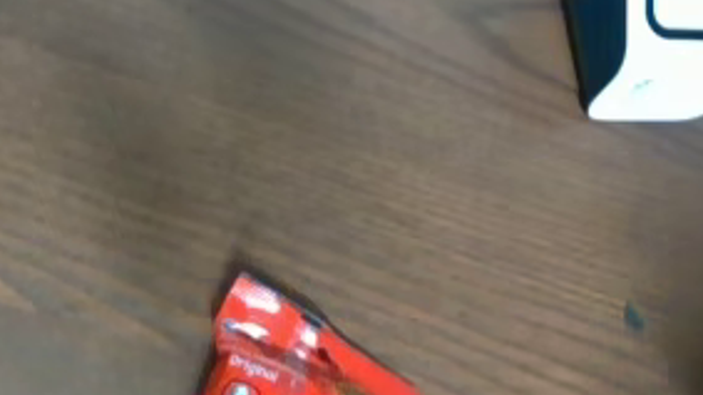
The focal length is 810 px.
Which of the surface at (122, 239) and the surface at (627, 388) is the camera farther from? It would be the surface at (627, 388).
Which has the lower depth value, the surface at (142, 180) or the surface at (679, 339)? It looks like the surface at (142, 180) is nearer.
Of the surface at (6, 259) and the surface at (567, 190), which one is farther from the camera? The surface at (567, 190) lies farther out.
How far would I have to move to get from the surface at (368, 279) to the surface at (122, 239) in a straight line? Close to 13.7 cm.
How far does the camera sit from the surface at (368, 279)? I'd say 45.5 cm.
